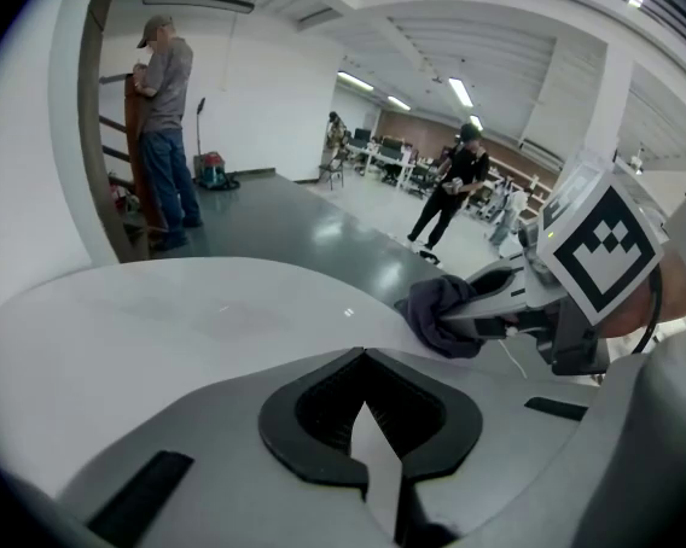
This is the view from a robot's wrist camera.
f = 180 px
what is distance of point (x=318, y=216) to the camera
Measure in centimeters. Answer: 210.0 centimeters.
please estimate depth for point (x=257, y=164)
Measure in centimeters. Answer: 258.9 centimeters.
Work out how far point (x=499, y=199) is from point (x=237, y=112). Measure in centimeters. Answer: 554.3 centimeters.
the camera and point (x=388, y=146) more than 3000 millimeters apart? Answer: Yes.
